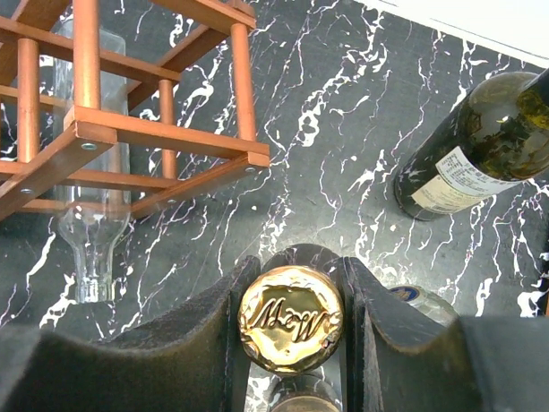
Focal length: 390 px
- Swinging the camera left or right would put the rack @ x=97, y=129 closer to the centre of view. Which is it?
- left
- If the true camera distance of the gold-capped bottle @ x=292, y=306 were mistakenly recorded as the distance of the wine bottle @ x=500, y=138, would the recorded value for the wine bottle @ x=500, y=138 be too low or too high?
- too low
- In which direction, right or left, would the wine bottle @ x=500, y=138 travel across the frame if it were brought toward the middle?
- left
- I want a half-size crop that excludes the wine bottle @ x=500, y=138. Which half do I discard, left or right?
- right
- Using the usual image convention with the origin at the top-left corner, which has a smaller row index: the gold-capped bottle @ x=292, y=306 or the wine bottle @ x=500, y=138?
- the wine bottle
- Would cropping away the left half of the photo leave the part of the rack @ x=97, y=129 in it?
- no
